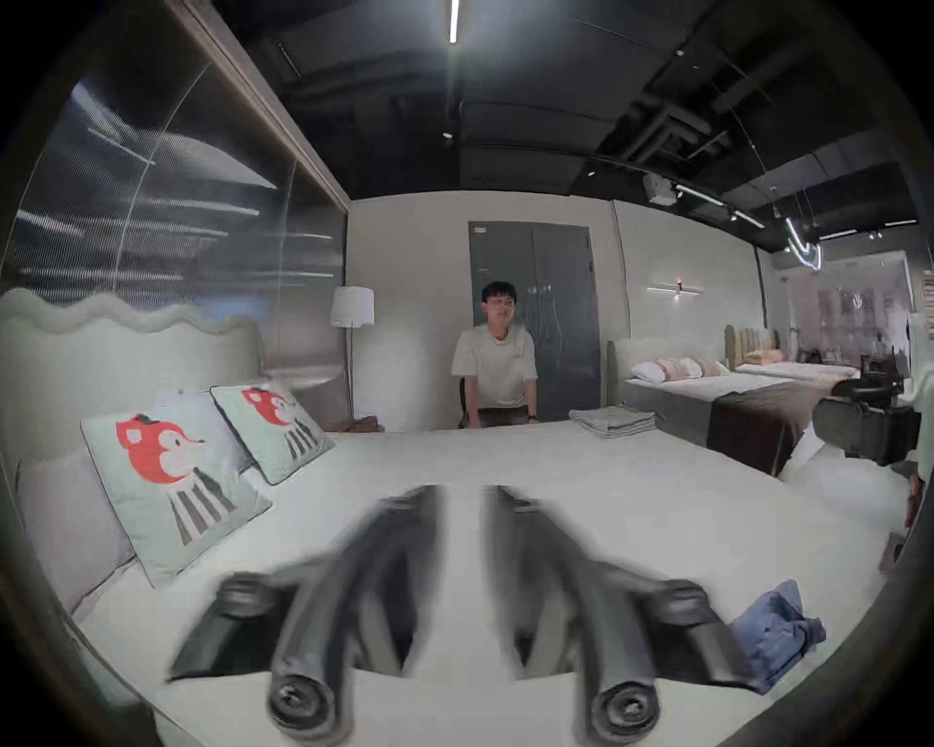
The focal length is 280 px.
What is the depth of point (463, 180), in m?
2.566
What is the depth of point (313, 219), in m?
1.941
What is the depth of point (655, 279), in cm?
287.2
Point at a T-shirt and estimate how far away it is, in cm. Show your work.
Location: (501, 364)
Edge pixels: (452, 365), (535, 365)
Size in the image = 535 - 452 = 83 px
Actual size: about 46.2 cm
Depth = focal length * actual size / size in the image = 280 * 46.2 / 83 = 155.9 cm
